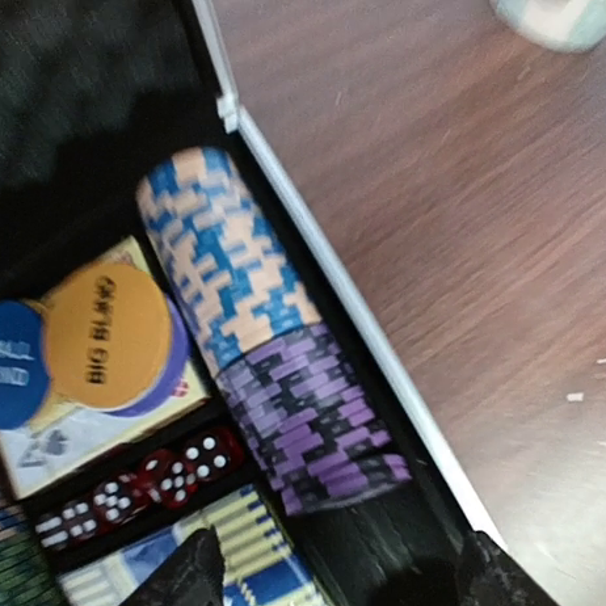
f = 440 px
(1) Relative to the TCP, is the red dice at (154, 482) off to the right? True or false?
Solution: false
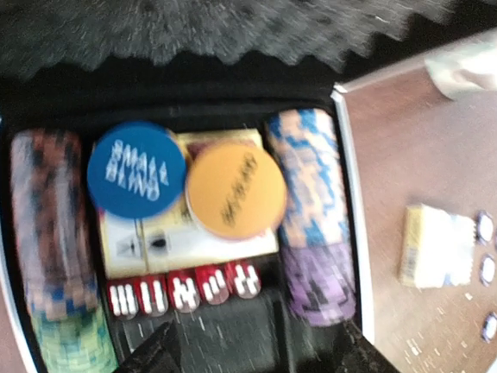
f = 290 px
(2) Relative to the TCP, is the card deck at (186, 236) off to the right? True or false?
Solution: false
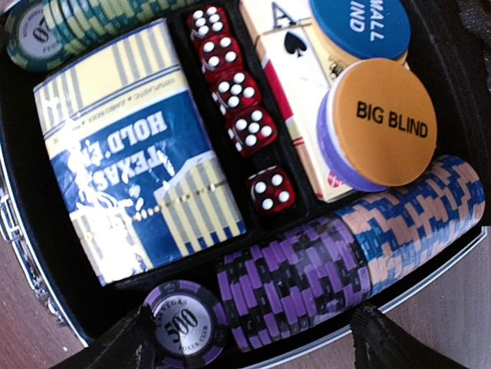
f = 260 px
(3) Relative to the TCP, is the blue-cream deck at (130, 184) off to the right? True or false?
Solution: false
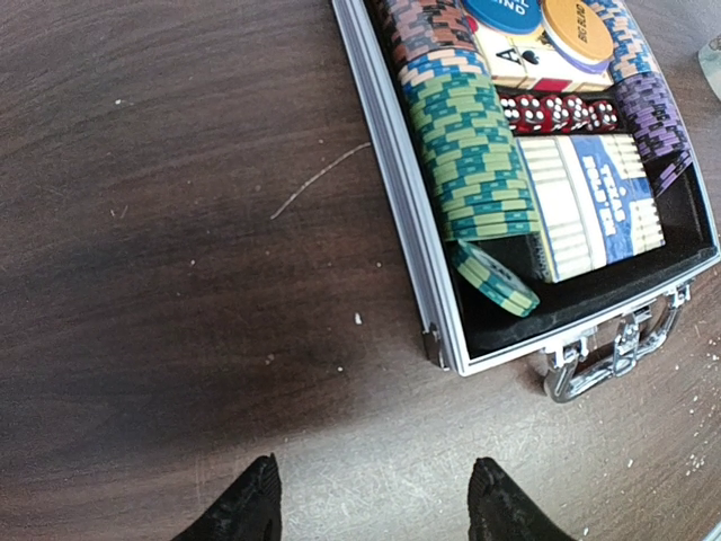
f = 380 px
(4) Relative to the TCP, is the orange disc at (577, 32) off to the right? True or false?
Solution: true
